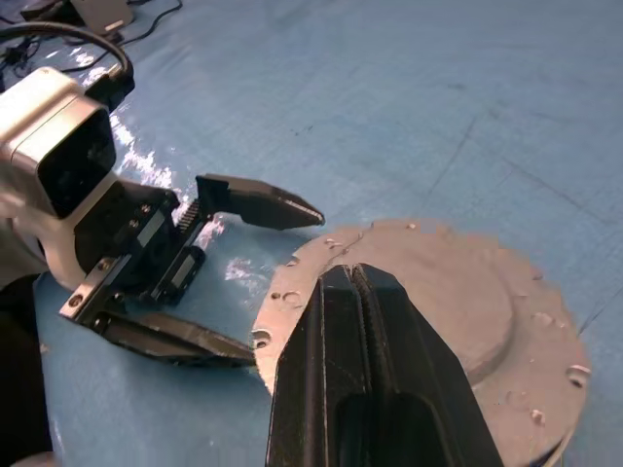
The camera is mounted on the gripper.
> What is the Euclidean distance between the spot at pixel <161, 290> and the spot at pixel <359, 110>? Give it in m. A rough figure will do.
0.19 m.
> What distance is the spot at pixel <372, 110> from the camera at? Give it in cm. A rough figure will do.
28 cm.
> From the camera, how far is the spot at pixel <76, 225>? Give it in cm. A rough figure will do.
17 cm.
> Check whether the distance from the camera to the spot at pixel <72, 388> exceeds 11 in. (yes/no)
No.
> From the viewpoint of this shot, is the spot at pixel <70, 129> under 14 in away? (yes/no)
Yes.
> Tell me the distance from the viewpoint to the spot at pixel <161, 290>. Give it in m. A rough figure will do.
0.19 m.
